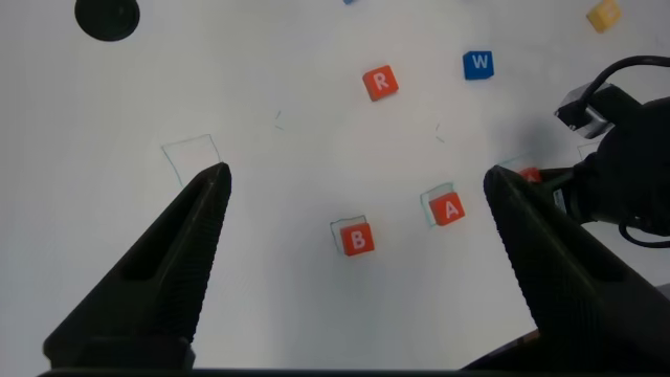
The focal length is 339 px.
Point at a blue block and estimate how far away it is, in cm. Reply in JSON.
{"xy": [480, 64], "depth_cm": 39.5}
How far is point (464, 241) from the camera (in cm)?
39.6
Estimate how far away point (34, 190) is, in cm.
31.6
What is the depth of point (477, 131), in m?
0.41
